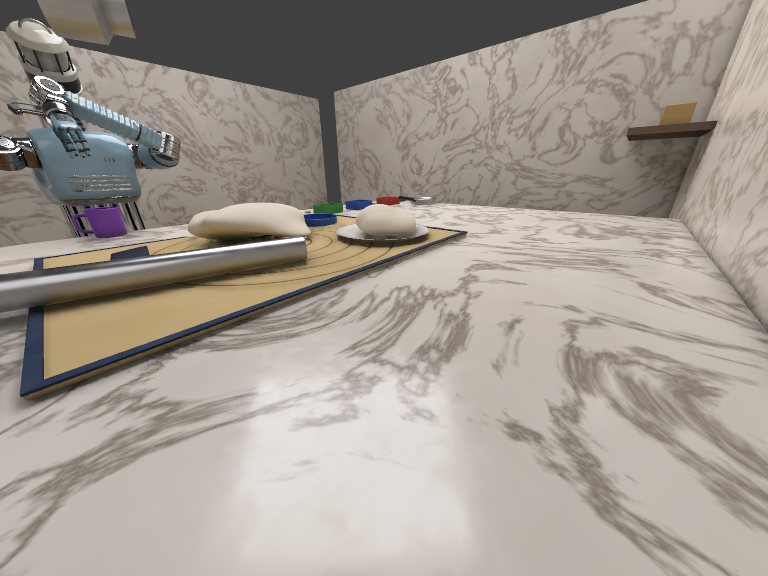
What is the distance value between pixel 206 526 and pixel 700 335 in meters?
0.558

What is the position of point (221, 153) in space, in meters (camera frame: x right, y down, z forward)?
(-1.461, -1.209, 2.449)

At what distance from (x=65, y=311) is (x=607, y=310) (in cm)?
83.0

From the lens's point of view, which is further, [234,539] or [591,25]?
[591,25]

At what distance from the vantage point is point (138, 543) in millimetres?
161

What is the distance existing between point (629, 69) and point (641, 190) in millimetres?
627

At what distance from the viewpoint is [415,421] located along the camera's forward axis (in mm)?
237

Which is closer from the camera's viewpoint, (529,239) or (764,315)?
(764,315)

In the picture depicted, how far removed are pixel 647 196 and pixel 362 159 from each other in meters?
2.251

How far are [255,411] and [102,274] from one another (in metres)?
0.412

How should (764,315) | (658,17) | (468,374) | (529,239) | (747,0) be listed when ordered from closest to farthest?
(468,374)
(764,315)
(529,239)
(747,0)
(658,17)

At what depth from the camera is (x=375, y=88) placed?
7.979ft

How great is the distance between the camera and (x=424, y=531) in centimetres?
16.4

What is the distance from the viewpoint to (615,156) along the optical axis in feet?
5.123

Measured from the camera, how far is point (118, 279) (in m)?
0.452

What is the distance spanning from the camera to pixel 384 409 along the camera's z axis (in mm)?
249

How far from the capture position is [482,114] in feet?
6.363

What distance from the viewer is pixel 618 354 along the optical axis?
319 mm

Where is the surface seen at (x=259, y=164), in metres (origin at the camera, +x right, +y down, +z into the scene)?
(-1.241, -1.231, 2.716)

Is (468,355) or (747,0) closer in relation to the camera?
(468,355)

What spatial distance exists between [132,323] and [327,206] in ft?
3.666

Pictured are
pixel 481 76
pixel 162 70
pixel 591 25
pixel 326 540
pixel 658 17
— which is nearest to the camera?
pixel 326 540

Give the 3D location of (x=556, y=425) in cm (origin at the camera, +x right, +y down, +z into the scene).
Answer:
(14.7, 11.7, 23.1)
